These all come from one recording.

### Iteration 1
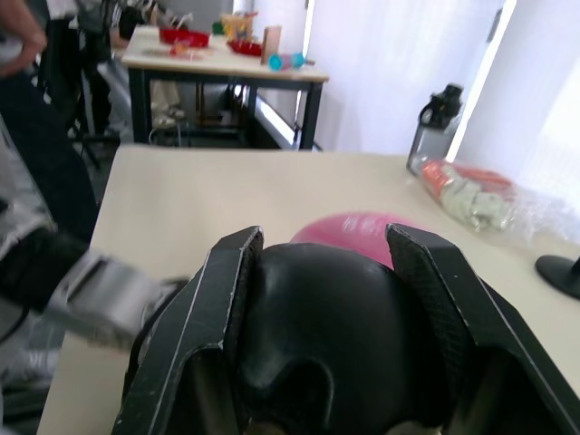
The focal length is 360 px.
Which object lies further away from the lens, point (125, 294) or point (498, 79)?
point (498, 79)
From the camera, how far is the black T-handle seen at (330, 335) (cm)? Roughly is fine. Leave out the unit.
6
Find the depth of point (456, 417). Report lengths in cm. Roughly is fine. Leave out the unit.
6

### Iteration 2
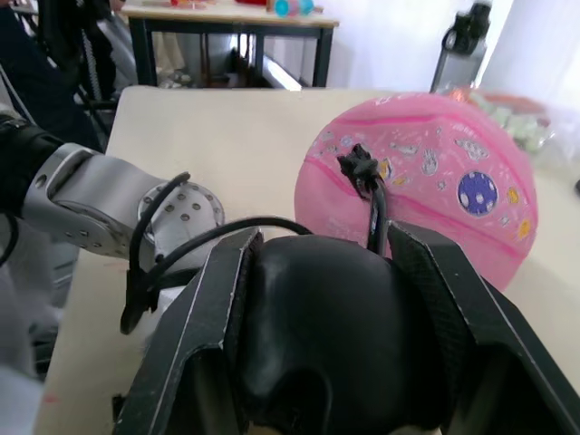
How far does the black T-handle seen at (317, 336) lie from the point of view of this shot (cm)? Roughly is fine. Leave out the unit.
6
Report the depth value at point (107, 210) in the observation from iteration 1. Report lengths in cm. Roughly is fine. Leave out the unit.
53
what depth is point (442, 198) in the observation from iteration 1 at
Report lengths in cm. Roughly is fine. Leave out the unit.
66

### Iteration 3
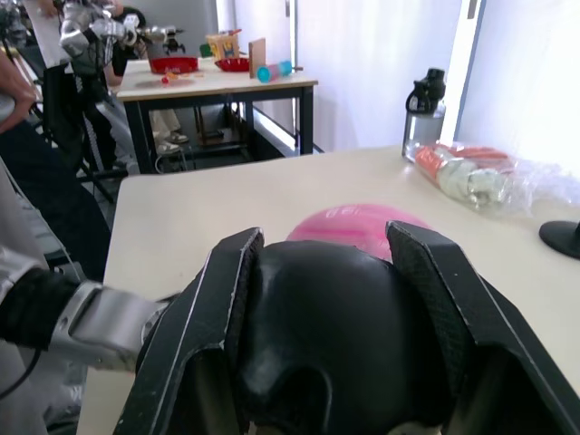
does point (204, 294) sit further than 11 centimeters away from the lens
no

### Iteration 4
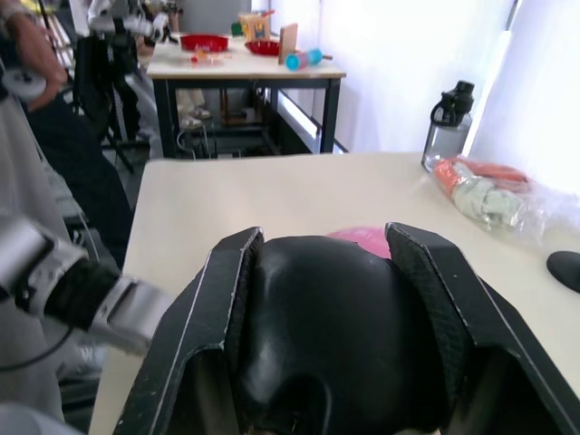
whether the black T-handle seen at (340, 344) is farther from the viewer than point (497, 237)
no
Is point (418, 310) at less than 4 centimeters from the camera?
no
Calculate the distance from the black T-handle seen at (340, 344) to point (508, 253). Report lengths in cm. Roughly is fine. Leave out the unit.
63
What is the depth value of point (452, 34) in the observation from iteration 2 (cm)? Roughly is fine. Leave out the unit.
70
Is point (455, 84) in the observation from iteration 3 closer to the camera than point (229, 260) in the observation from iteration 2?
no
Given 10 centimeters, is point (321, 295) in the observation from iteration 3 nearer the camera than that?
yes
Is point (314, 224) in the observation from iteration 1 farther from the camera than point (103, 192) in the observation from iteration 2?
yes
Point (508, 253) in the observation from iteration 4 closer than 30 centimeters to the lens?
no
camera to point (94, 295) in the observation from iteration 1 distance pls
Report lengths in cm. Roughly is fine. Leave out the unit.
26
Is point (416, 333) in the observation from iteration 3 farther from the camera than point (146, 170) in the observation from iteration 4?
no
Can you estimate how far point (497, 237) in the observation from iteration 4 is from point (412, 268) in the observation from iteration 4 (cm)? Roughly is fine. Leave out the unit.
63
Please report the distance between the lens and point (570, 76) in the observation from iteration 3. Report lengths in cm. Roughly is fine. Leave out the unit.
67
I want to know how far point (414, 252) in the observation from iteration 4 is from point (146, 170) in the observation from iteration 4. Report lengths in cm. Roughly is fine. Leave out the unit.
79
